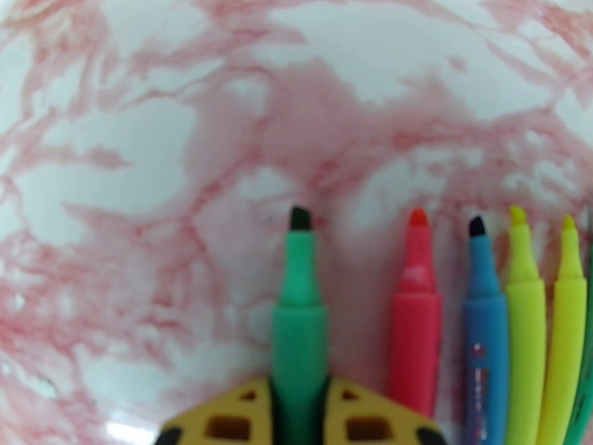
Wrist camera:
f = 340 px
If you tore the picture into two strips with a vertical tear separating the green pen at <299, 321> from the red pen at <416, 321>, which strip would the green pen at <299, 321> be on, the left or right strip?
left
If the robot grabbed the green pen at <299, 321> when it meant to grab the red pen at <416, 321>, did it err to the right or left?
left
